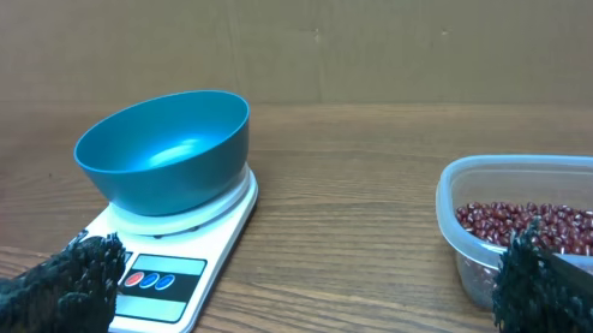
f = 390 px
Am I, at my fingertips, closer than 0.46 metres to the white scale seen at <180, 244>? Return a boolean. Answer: True
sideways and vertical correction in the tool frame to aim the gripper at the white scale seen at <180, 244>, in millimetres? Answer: 119 millimetres left; 174 millimetres down
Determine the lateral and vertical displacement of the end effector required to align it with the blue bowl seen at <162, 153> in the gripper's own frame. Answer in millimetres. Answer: 178 millimetres left; 155 millimetres down
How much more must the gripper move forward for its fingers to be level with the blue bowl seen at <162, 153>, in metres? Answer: Roughly 0.317 metres
